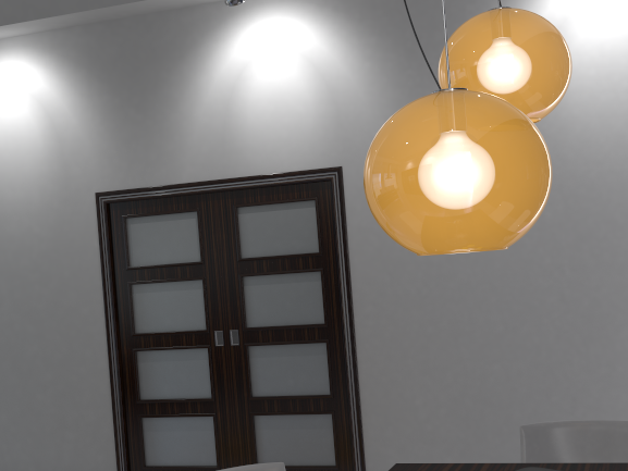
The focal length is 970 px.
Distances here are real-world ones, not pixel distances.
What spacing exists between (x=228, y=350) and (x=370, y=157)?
15.1 ft

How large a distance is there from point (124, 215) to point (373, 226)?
1749mm

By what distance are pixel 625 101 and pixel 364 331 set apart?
6.69ft

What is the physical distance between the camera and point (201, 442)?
251 inches

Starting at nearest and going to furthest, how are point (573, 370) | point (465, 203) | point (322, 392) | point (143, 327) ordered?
point (465, 203)
point (573, 370)
point (322, 392)
point (143, 327)

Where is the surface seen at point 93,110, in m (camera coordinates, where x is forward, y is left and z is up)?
(6.57, 1.50, 0.85)

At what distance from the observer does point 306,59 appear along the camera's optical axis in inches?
238

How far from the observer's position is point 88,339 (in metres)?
6.60

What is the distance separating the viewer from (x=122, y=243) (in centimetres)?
653

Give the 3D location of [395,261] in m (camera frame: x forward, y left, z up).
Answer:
(5.87, -0.50, -0.16)

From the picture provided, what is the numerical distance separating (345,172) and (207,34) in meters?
1.31

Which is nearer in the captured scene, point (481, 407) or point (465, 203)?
point (465, 203)

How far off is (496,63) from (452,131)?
838mm

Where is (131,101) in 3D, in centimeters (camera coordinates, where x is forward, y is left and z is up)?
(647, 122, 89)

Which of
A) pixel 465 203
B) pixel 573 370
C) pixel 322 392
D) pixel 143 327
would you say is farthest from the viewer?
pixel 143 327

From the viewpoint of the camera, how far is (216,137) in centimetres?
626

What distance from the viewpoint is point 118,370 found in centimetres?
652

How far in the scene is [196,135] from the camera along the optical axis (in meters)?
6.31

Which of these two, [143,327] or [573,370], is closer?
[573,370]

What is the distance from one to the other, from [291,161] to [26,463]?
288 centimetres

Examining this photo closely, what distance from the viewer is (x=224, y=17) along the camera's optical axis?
6238mm

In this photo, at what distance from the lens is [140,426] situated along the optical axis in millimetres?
6494

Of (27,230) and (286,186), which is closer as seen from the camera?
(286,186)
